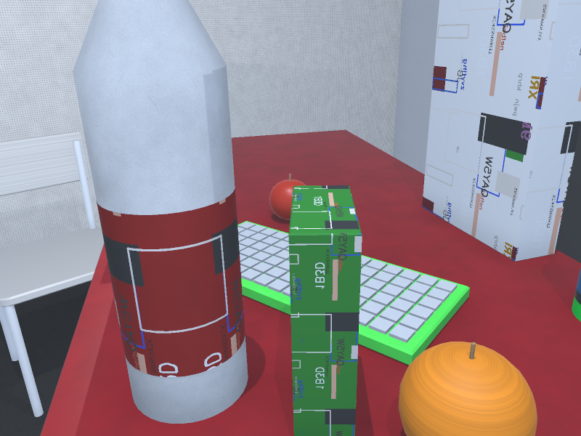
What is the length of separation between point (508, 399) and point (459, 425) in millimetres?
31

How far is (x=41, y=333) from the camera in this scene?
204.7cm

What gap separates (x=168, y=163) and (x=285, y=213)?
1.290 ft

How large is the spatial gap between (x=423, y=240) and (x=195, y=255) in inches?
15.23

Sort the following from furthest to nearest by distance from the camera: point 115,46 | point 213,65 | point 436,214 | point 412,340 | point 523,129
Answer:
point 436,214 → point 523,129 → point 412,340 → point 213,65 → point 115,46

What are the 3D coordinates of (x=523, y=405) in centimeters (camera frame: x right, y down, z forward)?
(12.7, 10.2, 25.9)

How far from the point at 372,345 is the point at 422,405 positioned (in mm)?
128

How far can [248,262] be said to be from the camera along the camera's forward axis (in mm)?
517

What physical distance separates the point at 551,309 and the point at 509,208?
0.131 meters

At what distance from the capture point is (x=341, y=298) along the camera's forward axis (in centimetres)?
26.2

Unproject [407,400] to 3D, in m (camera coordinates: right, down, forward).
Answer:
(0.069, 0.107, 0.280)

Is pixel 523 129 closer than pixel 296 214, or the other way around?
pixel 296 214

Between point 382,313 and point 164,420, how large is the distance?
199 mm

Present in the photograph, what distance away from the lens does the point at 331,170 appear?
2.976 feet

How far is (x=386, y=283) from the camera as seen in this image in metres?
0.469

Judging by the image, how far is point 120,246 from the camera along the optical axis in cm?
28.5

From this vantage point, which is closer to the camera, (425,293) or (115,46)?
(115,46)

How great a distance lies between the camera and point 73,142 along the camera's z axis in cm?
179.8

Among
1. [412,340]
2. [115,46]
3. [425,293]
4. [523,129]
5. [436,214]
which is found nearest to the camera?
[115,46]

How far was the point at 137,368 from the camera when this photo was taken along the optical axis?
1.055 feet

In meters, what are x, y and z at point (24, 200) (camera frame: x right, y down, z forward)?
(-1.320, -0.085, 2.357)

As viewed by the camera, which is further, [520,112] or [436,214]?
[436,214]

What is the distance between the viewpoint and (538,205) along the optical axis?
52.2cm
